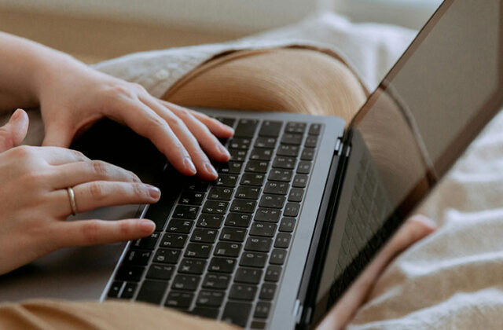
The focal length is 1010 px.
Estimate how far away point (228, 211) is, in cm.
78.9
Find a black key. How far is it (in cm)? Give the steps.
Location: (152, 291)
Edges: (136, 298), (167, 284)
Apparent span = sqrt((167 - 136)^2 + (298 - 284)^2) = 34 px
Real span: about 2.4 cm
Distance = focal length * real span / apparent span = 1010 * 2.4 / 34 = 71.3 cm
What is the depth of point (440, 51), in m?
0.85
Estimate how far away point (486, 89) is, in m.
0.82
